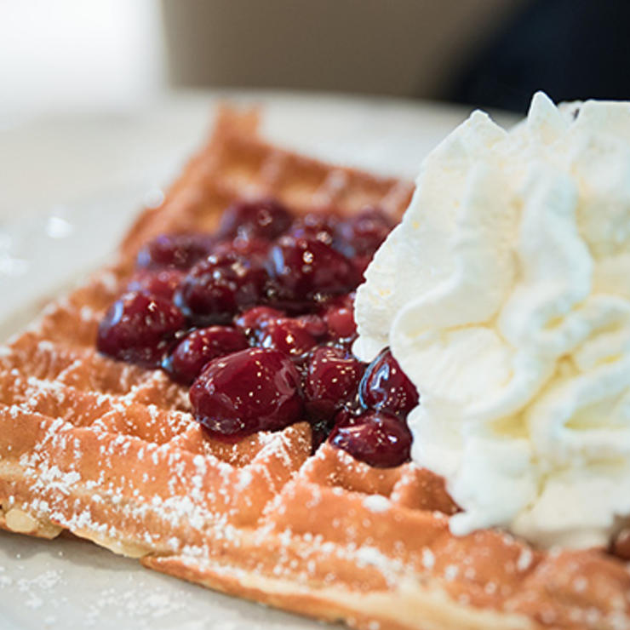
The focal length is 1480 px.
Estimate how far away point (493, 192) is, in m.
0.219
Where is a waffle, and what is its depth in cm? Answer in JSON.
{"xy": [298, 495], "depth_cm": 22.7}
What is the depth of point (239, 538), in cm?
22.7
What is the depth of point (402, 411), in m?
0.236
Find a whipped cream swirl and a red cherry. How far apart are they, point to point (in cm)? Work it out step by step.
Whipped cream swirl: pixel (565, 320), depth ≈ 21.5 cm
Red cherry: pixel (247, 393), depth ≈ 24.1 cm
Difference in the image plane ≈ 4.9 cm
Depth difference = 24.1 - 21.5 = 2.6 cm
Distance = sqrt(difference in the image plane^2 + depth difference^2) = sqrt(4.9^2 + 2.6^2) = 5.5 cm
